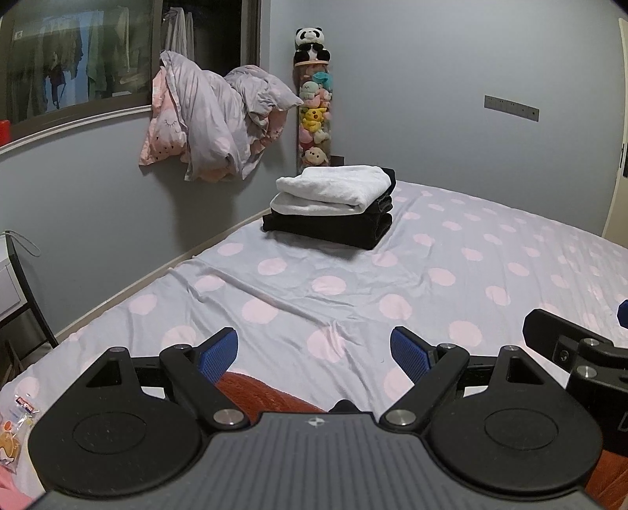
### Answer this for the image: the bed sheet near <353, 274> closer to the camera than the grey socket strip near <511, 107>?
Yes.

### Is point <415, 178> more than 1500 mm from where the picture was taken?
Yes.

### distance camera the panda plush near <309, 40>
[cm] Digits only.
176.2

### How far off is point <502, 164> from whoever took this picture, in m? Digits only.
1.691

